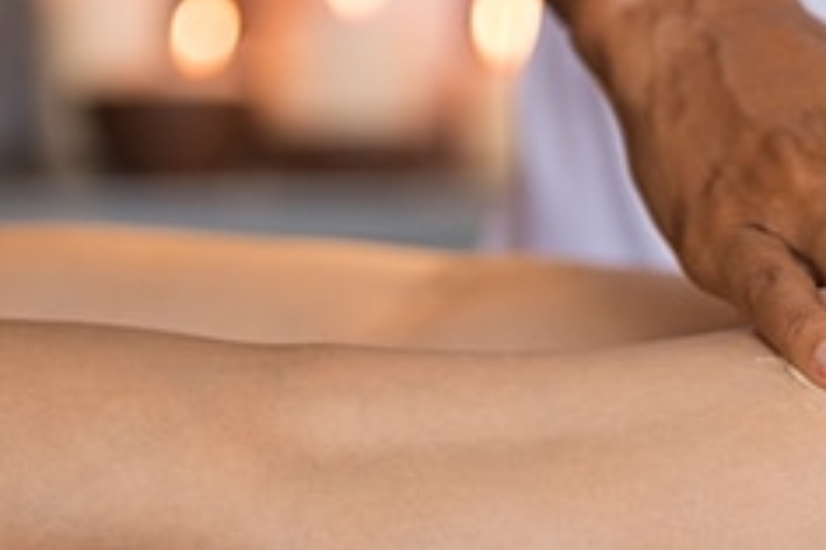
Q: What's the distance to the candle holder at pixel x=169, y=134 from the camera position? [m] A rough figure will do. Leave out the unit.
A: 1.8
